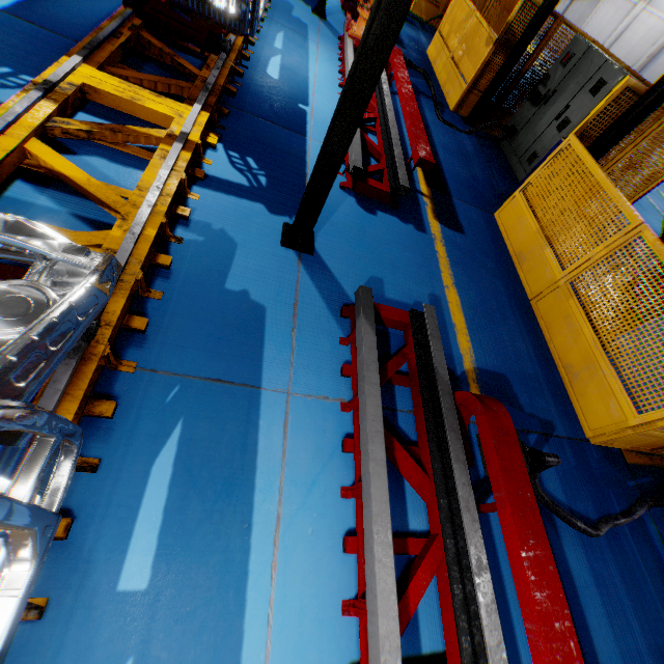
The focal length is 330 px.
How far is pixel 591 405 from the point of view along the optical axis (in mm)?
3803

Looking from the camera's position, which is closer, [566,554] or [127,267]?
[127,267]

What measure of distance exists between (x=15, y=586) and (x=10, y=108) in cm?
353

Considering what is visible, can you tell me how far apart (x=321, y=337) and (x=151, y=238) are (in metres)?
1.62

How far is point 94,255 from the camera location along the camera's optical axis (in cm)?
161

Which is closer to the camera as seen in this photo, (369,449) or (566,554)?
(369,449)

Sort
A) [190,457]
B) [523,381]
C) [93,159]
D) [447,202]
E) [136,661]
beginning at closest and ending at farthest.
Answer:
[136,661] < [190,457] < [93,159] < [523,381] < [447,202]

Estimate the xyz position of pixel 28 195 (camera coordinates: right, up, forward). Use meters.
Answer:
(-2.47, 1.11, 2.70)

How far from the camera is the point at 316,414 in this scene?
2664mm

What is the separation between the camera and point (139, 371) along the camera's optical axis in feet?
7.63

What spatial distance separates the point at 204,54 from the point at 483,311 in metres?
5.42

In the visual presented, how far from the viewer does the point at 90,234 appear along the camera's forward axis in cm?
254

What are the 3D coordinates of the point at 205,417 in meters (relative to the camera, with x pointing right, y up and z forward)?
(-0.89, -0.60, 2.33)

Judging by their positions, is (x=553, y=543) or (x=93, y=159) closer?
(x=553, y=543)

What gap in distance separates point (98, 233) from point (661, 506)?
231 inches

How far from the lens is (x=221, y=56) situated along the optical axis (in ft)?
15.1

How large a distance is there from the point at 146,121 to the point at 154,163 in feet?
3.45

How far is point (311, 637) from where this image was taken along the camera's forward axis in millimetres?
1929

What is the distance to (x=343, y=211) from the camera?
4258 millimetres

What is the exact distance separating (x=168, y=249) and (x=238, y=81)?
362 centimetres

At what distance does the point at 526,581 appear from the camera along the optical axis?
1.97 m

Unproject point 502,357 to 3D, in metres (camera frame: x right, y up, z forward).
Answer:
(2.03, -0.30, 3.94)

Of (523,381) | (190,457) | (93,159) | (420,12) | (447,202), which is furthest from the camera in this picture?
(420,12)
